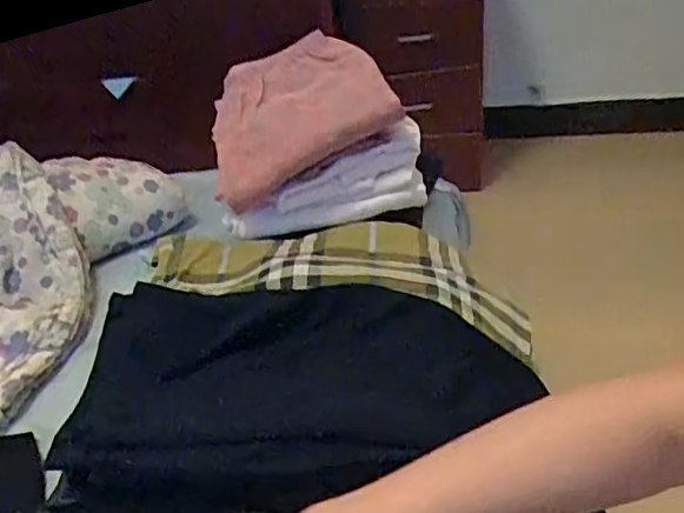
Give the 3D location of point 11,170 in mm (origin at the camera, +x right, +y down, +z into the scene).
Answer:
(-433, -113, 883)

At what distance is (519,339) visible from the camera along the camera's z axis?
792 mm

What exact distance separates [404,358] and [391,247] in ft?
0.707

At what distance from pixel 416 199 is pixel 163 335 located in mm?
377

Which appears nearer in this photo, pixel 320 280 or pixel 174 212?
pixel 320 280

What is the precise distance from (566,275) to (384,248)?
802mm

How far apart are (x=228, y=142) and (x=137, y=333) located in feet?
1.026

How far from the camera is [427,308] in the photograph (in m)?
0.675

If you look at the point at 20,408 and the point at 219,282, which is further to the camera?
the point at 219,282

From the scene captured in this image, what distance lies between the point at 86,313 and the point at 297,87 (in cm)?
39.9

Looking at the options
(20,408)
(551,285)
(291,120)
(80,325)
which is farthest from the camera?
(551,285)

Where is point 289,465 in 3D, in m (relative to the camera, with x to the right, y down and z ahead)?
(-0.040, 0.160, 0.515)

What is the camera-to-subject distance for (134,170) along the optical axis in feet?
3.176

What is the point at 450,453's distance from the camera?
37.3cm

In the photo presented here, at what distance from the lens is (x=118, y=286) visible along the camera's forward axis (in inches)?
33.75

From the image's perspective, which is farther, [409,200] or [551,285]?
[551,285]

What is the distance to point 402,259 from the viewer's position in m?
0.802

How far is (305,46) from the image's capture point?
907 mm

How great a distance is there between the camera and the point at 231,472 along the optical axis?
0.518m

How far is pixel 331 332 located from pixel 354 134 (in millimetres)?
305

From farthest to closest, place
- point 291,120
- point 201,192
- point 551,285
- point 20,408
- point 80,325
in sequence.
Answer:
point 551,285 > point 201,192 > point 291,120 > point 80,325 > point 20,408

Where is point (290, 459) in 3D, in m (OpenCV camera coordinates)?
(-0.040, 0.155, 0.515)

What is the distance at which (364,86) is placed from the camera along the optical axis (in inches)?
33.54
